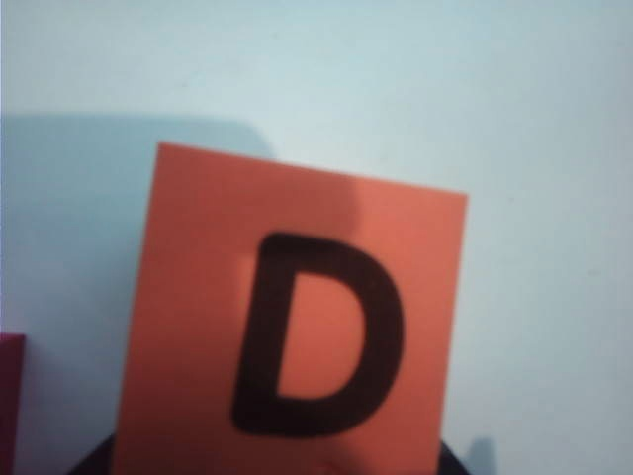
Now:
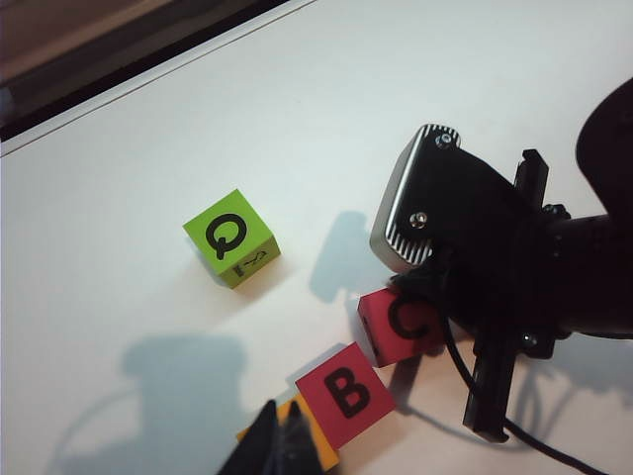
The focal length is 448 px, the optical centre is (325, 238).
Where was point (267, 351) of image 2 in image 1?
out of view
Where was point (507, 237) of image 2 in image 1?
out of view
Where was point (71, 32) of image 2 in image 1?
out of view
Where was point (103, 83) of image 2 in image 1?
out of view
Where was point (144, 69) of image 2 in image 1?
out of view
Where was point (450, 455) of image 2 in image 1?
out of view
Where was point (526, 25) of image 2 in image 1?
out of view
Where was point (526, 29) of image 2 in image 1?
out of view
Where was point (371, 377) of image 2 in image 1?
out of view
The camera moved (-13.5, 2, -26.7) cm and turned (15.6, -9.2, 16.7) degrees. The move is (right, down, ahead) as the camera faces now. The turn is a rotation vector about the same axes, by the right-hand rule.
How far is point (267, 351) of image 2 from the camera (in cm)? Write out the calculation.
Match in image 1: out of view, so can't triangulate
Depth ≈ 36.4 cm
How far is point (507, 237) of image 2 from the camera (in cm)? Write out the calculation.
Match in image 1: out of view, so can't triangulate
Depth ≈ 21.8 cm
